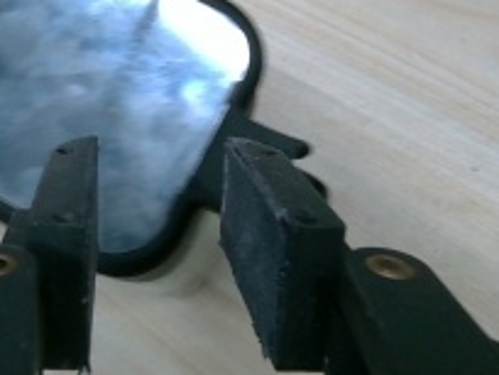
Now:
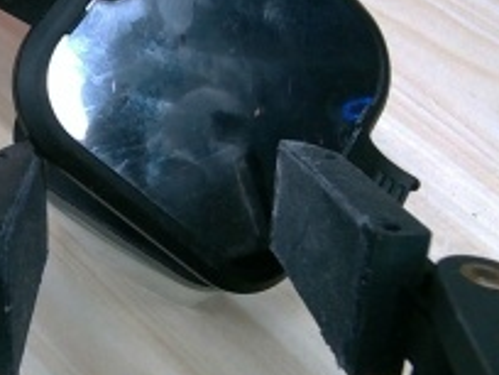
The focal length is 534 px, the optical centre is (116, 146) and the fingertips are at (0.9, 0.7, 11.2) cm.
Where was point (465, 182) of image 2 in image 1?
[462, 136]
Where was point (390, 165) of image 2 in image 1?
[276, 136]
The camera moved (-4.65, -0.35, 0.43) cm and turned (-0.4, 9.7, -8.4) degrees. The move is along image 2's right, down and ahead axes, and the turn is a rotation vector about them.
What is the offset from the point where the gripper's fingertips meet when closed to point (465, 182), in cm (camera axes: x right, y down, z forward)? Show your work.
Same point in image 1: (462, 136)
Lens distortion: small
Without the rotation = (462, 136) rotated by (0.4, -9.7, 8.4) degrees = (344, 173)
Disparity in x = 344 - 465 = -121 px
Pixels from centre = 344 - 116 = 228 px
Depth = (focal length × move right - pixels from centre × move ahead) / disparity = (534 × (-4.65) - 228 × 0.43) / (-121) = (-2483.1 - 98.04) / (-121) = -2581.14 / (-121) = 21.3 cm
Right of the camera ≈ 14.1 cm
Down from the camera ≈ 1.5 cm
Offset = (right, down, depth) - fingertips = (14.1, 1.5, 21.3) - (0.9, 0.7, 11.2) = (13.2, 0.8, 10.1) cm
Between the fingers? no
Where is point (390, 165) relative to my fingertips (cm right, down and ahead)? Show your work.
Same point in image 1: (276, 136)
Lens distortion: small
Without the rotation = (276, 136) rotated by (0.4, -9.7, 8.4) degrees = (182, 149)
Disparity in x = 182 - 390 = -208 px
Pixels from centre = 182 - 116 = 66 px
Depth = (focal length × move right - pixels from centre × move ahead) / disparity = (534 × (-4.65) - 66 × 0.43) / (-208) = (-2483.1 - 28.38) / (-208) = -2511.48 / (-208) = 12.1 cm
Right of the camera = (x - centre x) × depth / focal length = (390 - 116) × 12.1 / 534 = 6.2 cm
Down from the camera = (y - centre y) × depth / focal length = (165 - 146) × 12.1 / 534 = 0.4 cm
Offset = (right, down, depth) - fingertips = (6.2, 0.4, 12.1) - (0.9, 0.7, 11.2) = (5.3, -0.3, 0.9) cm
Between the fingers? no
